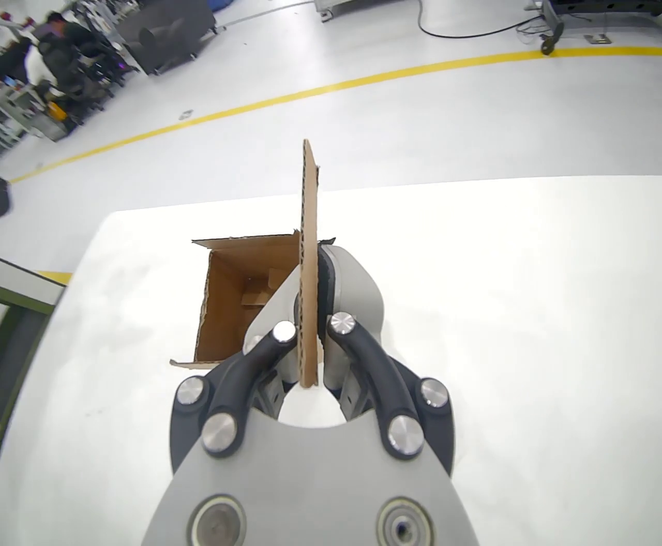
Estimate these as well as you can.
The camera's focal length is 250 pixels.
depth at the surface at (x=202, y=77): 225.6 cm
true distance the surface at (x=487, y=461) to the surface at (x=473, y=401): 4.6 cm
the surface at (x=473, y=401) distance to camera: 20.6 cm
the surface at (x=487, y=461) camera range: 18.5 cm
the surface at (x=572, y=114) depth value: 100.5 cm
